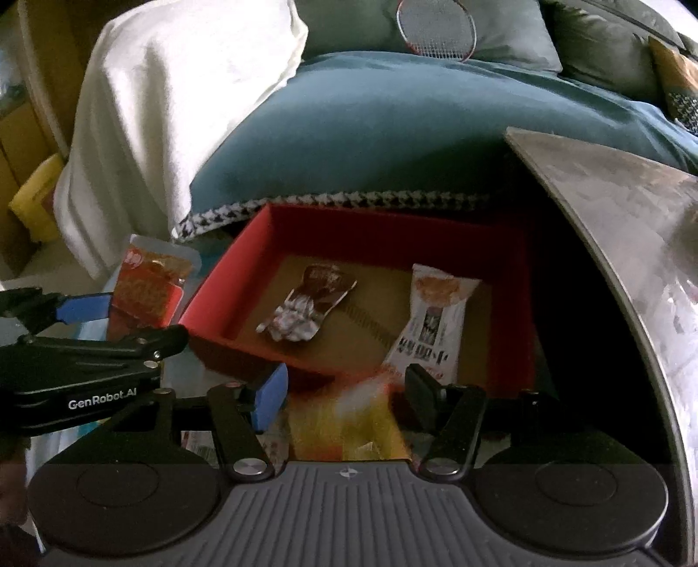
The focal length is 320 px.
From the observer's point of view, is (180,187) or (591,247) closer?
(591,247)

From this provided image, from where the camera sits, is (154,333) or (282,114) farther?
(282,114)

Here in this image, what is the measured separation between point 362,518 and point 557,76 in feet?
3.550

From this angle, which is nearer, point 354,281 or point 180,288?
point 180,288

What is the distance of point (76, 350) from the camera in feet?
0.341

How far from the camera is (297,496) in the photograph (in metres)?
0.048

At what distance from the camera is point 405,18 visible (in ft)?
1.851

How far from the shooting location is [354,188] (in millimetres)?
337

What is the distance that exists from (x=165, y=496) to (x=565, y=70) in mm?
1149

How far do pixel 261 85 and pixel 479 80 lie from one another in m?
0.357

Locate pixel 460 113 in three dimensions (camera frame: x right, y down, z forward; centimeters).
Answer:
(12.3, -20.1, 30.5)

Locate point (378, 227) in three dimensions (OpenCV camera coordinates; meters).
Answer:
(0.030, -0.070, 0.329)

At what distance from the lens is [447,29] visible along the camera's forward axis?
0.565 metres

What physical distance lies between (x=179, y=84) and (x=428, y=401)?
368 millimetres

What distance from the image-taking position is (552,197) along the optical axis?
206 mm

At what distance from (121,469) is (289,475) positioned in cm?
3.5

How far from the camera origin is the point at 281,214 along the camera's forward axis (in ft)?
1.164

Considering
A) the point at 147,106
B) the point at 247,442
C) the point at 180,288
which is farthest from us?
the point at 147,106

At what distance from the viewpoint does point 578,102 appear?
14.76 inches

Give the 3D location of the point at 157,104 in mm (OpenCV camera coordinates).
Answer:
(-209, -207, 265)

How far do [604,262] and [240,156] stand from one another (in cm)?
35.6

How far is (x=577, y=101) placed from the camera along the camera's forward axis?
380 mm

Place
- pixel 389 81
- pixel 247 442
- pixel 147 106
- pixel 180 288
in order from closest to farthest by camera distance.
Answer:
pixel 247 442 → pixel 180 288 → pixel 147 106 → pixel 389 81
